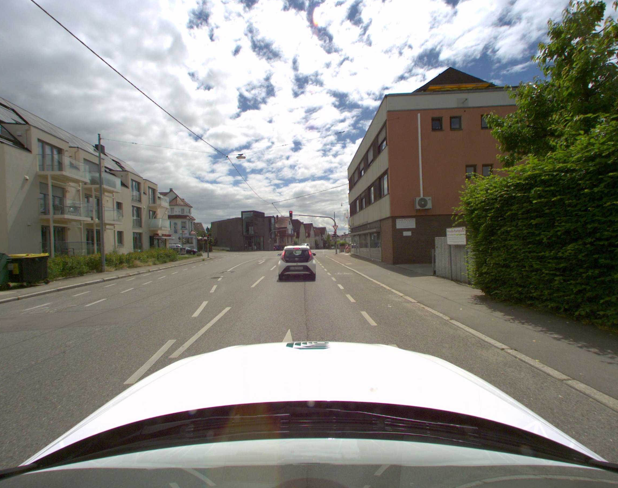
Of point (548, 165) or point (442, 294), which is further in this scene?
point (442, 294)

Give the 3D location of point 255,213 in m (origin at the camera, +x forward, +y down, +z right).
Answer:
(63.23, -7.44, -13.12)

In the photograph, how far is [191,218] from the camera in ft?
187

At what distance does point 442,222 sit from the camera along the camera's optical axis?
644 inches

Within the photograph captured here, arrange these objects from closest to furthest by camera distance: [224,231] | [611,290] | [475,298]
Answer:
[611,290], [475,298], [224,231]

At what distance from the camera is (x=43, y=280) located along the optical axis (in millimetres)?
11137

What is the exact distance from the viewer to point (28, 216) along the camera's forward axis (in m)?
15.4

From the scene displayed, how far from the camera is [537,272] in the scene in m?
5.09

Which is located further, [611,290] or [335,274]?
[335,274]

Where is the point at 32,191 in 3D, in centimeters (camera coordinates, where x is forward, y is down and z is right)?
(1578, -323, -1708)

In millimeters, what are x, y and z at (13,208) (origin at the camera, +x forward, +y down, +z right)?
(14563, -2005, -16886)

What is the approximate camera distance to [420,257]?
16376 millimetres

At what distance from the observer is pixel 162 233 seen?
33863 millimetres

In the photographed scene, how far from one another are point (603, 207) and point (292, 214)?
33604 mm

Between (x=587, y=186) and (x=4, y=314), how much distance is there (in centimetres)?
1270

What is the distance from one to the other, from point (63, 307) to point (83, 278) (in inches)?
283

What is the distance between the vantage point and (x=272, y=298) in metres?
7.33

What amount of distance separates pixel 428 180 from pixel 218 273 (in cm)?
1375

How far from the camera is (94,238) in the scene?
21335 mm

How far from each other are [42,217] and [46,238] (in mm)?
1550

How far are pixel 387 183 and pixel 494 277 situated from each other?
11514mm

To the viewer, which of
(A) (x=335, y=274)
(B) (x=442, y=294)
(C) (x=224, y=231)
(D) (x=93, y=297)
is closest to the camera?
(B) (x=442, y=294)

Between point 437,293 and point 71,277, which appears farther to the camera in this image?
point 71,277
